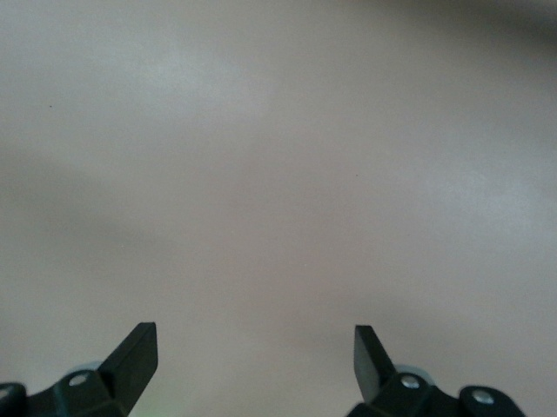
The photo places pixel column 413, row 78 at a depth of 21 inches.
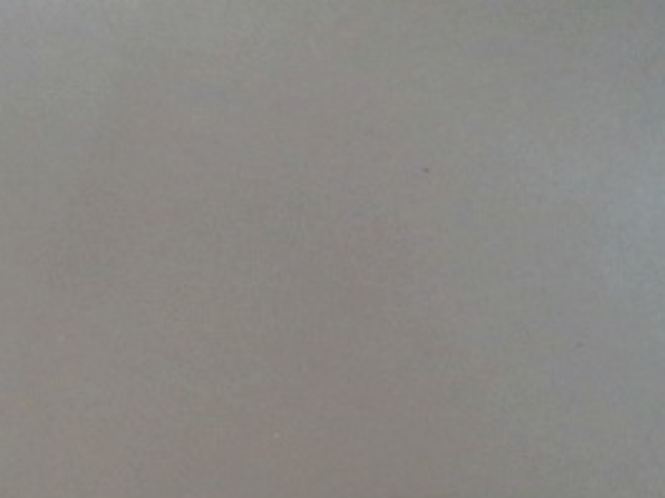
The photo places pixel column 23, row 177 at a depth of 21 inches.
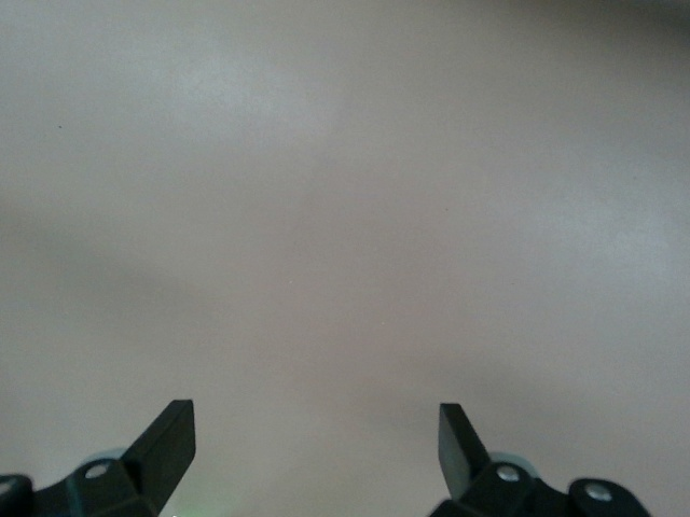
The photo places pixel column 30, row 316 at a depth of 23 inches.
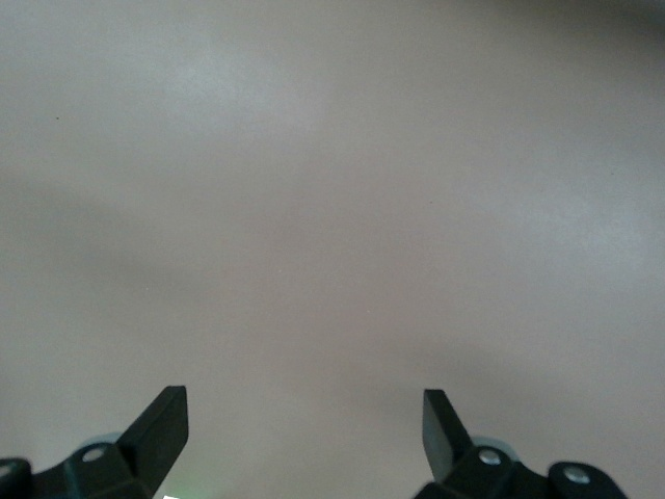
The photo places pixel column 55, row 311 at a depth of 23 inches.
